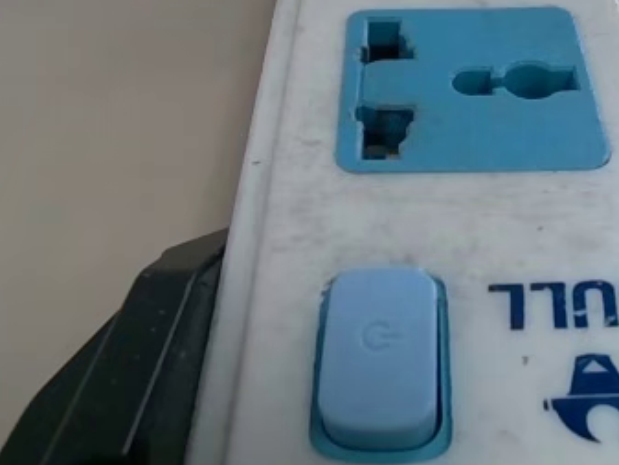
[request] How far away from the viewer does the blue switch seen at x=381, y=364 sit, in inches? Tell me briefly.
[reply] The blue switch seen at x=381, y=364 is at a depth of 2.6 inches.
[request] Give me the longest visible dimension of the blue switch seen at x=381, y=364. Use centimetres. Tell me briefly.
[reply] From one end to the other, the blue switch seen at x=381, y=364 is roughly 1.8 centimetres.
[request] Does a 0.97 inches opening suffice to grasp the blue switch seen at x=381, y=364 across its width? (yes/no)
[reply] Yes
